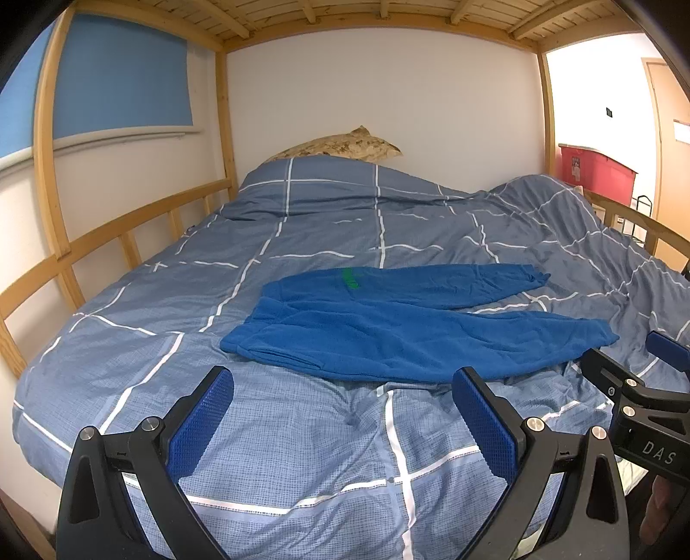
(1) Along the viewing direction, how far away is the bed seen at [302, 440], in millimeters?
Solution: 224
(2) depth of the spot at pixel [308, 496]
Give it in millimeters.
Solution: 167
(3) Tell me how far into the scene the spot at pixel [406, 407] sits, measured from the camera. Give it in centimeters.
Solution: 25.7
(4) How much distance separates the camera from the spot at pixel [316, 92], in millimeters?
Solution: 1107
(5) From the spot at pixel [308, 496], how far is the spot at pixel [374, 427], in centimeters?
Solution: 9.5
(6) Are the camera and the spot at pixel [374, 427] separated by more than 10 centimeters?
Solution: yes
